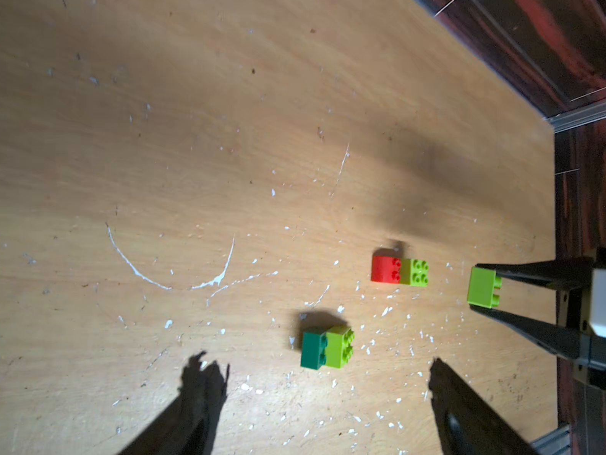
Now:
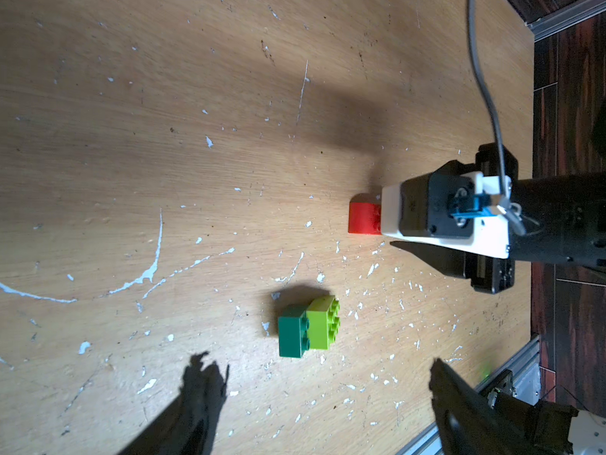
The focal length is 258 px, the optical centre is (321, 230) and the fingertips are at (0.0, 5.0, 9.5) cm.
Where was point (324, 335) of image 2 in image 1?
[338, 356]
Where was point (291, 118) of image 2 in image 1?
[332, 181]
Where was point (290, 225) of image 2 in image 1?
[321, 261]
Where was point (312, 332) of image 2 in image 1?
[329, 351]
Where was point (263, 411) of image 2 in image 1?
[279, 416]
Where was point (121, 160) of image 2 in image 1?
[217, 199]
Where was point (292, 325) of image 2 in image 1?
[313, 340]
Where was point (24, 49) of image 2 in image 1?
[179, 129]
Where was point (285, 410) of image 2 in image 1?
[297, 422]
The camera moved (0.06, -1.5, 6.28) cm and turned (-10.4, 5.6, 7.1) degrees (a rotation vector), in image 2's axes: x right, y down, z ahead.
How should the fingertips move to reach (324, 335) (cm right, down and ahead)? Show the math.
Match in image 1: (338, 356)
Lens distortion: small, but non-square pixels can throw off triangulation
Estimated depth ≈ 22.2 cm
Right of the camera ≈ 0.2 cm
Down from the camera ≈ 8.5 cm
Offset = (right, down, depth) − fingertips = (0.2, 8.5, 22.2) − (0.0, 5.0, 9.5) = (0.2, 3.5, 12.7) cm
Would the fingertips close on that exact spot? no
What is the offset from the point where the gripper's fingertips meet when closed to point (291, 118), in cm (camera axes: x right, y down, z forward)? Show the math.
Match in image 1: (332, 181)
Lens distortion: small, but non-square pixels can throw off triangulation
Estimated depth ≈ 24.1 cm
Right of the camera ≈ -2.8 cm
Down from the camera ≈ -9.8 cm
Offset = (right, down, depth) − fingertips = (-2.8, -9.8, 24.1) − (0.0, 5.0, 9.5) = (-2.8, -14.8, 14.6) cm
Would the fingertips close on that exact spot? no
